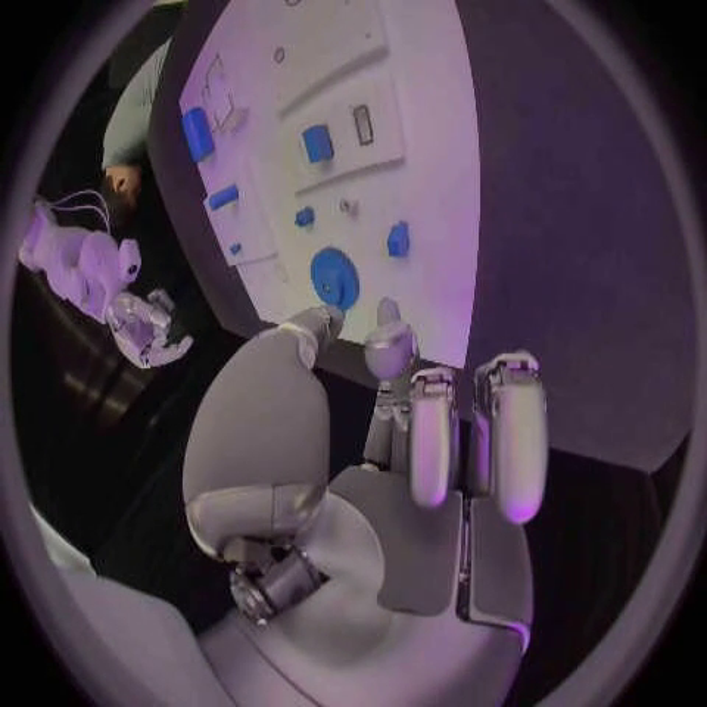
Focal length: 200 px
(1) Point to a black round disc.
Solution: I can't see the black round disc here.
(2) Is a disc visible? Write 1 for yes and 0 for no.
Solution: 1
